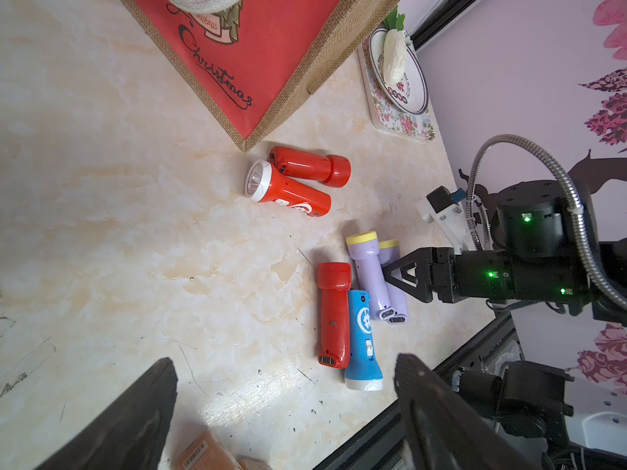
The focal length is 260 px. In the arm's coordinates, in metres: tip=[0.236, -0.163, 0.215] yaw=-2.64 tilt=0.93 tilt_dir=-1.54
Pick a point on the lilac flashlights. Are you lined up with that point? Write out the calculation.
Lilac flashlights: at (366, 273)
Spot straight below the gripper: (178, 340)
Gap right in the picture ≈ 0.248 m
Gap up in the picture ≈ 0.080 m
Picture right, in the arm's axes = (cos(yaw), sin(yaw)) = (cos(-2.64), sin(-2.64)) = (-0.877, -0.481)
Picture up, in the arm's axes = (-sin(yaw), cos(yaw)) = (0.481, -0.877)
Move = gap right × picture right + gap up × picture up = 0.248 × (-0.877, -0.481) + 0.080 × (0.481, -0.877) = (-0.179, -0.189) m
New position = tip + move = (0.236, -0.163) + (-0.179, -0.189) = (0.057, -0.352) m
Length of the move = √((-0.179)² + (-0.189)²) = 0.260 m
Lined up (within 0.02 m)? 0.260 ≥ 0.02, so no
